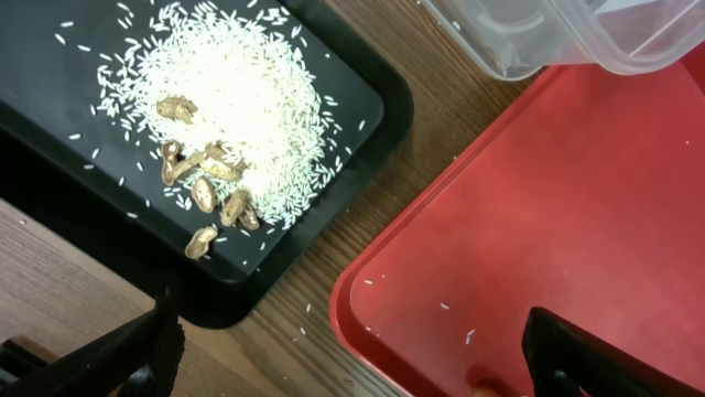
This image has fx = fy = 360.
[request] Please estimate how far point (289,195) lies from the black tray @ (44,99). In cm, please. Roughly is fine. Spell it out.
[reply] sixteen centimetres
[request] Please estimate how far point (362,287) lies from point (94,188). In cm, please. Roughly is fine. Spell it out.
[reply] nineteen centimetres
[request] Please estimate how far point (557,249) lies from point (681,35). In cm, please. Roughly is fine. Spell it out.
[reply] seventeen centimetres
[request] Please estimate how far point (520,161) lies from point (224,131). In cm, please. Roughly is fine. Spell it out.
[reply] nineteen centimetres
[request] Distance of the black tray @ (44,99) from camera < 37 centimetres?
[reply] yes
[request] distance camera point (224,131)
In cm, please. Roughly is fine. Spell it out.
[reply] twenty-two centimetres
[request] Compute the depth of point (557,249) in camera coordinates. In cm, please. Roughly is fine. Spell it out.
[reply] twenty-six centimetres
[request] Check whether point (681,35) lies at a greater depth than point (362,287).
[reply] no
